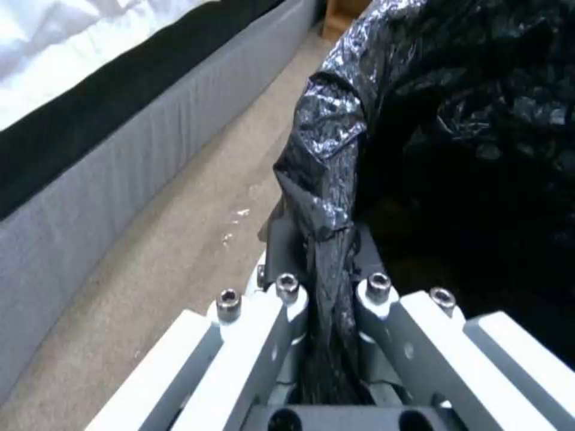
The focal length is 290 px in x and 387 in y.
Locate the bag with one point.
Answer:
[326, 180]

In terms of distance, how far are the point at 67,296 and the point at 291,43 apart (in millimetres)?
1008

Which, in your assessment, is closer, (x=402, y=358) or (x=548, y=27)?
(x=402, y=358)

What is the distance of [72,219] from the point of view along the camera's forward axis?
0.463m

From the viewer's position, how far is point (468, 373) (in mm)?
64

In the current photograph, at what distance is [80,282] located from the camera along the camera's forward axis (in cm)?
51.3

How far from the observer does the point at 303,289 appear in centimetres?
9.9

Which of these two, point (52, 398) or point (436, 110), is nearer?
point (436, 110)

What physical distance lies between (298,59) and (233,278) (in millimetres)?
912

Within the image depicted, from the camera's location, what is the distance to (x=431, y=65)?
0.155 m

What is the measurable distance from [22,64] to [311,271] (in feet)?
1.212

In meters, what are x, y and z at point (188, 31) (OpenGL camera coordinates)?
(-0.206, 0.286, -0.603)

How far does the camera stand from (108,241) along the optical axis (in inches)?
22.24

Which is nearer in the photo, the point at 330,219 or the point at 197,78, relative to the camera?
the point at 330,219

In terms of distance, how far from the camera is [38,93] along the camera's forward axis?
318 mm

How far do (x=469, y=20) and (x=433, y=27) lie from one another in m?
0.019

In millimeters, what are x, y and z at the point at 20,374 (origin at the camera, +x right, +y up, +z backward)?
(-395, -176, -429)

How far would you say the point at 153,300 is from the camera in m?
0.537
